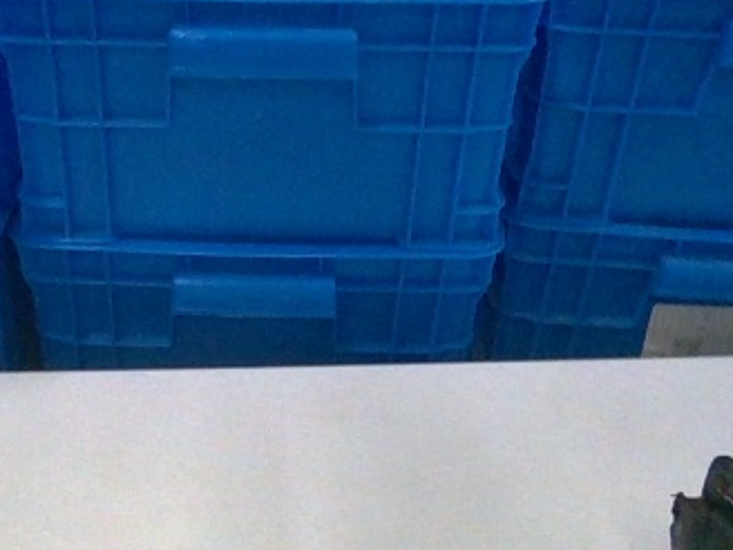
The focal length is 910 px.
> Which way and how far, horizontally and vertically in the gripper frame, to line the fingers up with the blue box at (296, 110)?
2.2 centimetres to the right, 11.1 centimetres down
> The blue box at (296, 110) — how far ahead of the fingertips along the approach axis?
About 41.8 centimetres
